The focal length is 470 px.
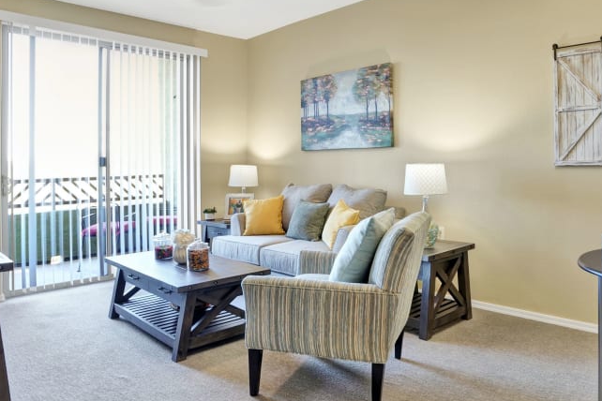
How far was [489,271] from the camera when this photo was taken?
3.61m

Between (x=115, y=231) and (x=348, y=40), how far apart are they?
3.07m

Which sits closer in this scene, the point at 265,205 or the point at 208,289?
the point at 208,289

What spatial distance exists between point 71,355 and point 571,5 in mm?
4002

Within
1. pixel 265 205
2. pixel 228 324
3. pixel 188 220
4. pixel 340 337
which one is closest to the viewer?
pixel 340 337

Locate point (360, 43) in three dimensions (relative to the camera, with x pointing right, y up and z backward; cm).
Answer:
(59, 154, -452)

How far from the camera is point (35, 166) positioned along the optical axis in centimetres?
472

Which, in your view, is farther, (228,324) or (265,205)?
(265,205)

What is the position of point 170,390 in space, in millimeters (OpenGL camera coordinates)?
(-661, -983, -2612)

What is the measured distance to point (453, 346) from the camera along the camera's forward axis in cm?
296

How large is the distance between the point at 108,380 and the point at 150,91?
11.1 ft

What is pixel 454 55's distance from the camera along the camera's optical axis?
3.73m

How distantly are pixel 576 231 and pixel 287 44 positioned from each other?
3.71 meters

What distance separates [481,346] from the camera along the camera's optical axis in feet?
9.64

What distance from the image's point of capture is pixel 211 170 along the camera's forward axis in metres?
5.84

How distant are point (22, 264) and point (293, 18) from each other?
3.56 meters

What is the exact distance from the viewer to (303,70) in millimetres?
5214

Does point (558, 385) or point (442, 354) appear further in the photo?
point (442, 354)

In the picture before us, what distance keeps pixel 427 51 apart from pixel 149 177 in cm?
321

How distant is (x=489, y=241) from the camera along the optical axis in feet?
11.8

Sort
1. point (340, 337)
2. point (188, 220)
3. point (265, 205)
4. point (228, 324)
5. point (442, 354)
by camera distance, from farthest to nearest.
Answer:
1. point (188, 220)
2. point (265, 205)
3. point (228, 324)
4. point (442, 354)
5. point (340, 337)

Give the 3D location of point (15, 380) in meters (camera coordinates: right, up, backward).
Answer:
(-1.52, -0.97, -2.83)

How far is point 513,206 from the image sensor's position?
11.2 feet
